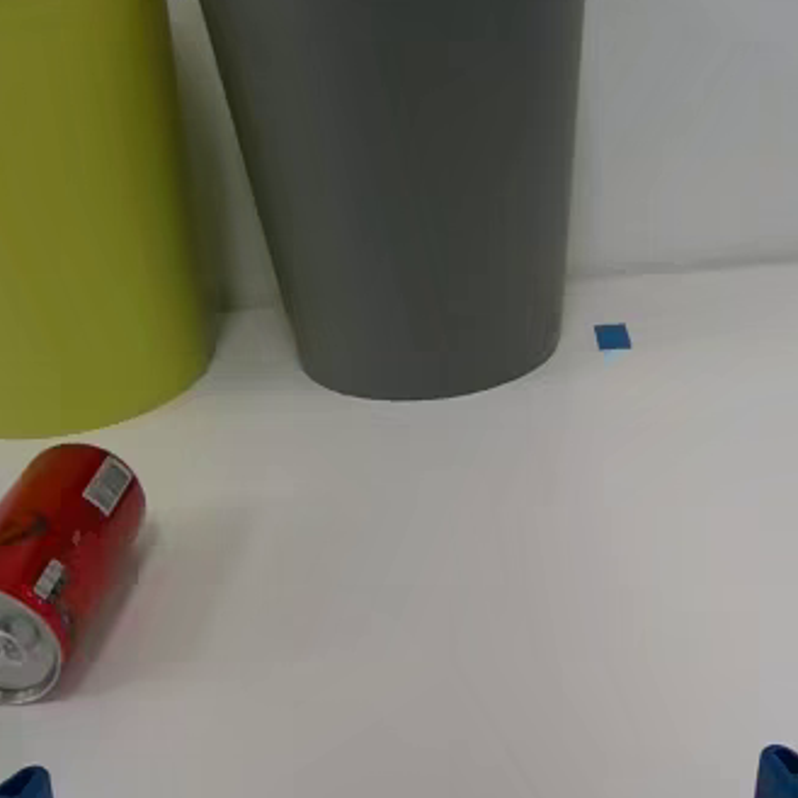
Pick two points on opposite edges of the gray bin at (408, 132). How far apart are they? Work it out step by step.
Real span ≈ 16.5 cm
Edges: (251, 173), (574, 135)
Apparent span = √((574 - 251)² + (173 - 135)²) = 325 px
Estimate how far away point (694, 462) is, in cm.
43.2
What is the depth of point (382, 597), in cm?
37.0
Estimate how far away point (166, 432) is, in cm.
51.5
